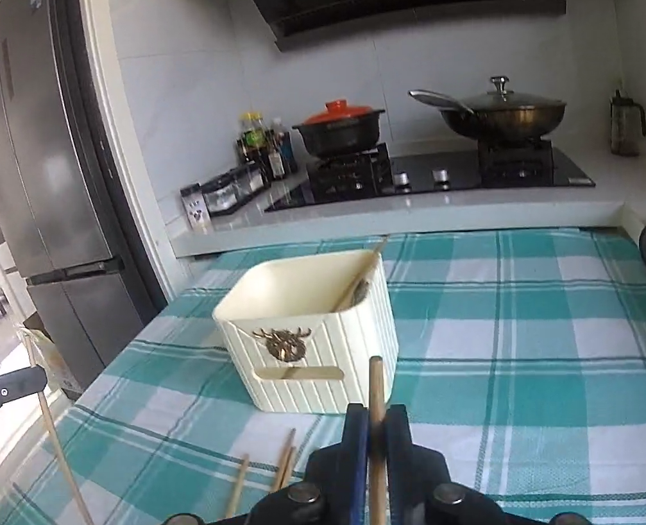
Given pixel (190,367) and pixel (232,307), the farther one from the lens is pixel (190,367).
The segment joining pixel (232,307) and pixel (614,65) has a length of 126.0 cm.
The camera's distance to pixel (321,30) comes out to 107.3 cm.
Comparing pixel (591,428) with pixel (614,65), the object at greater depth is pixel (614,65).
From the camera's viewpoint, the closer of pixel (129,488) and pixel (108,130) is pixel (129,488).
The straight-line distance between pixel (129,488) and pixel (108,130) is 79.1 cm.
The estimated distance from pixel (190,367) to pixel (591,428) is 50.8 cm.
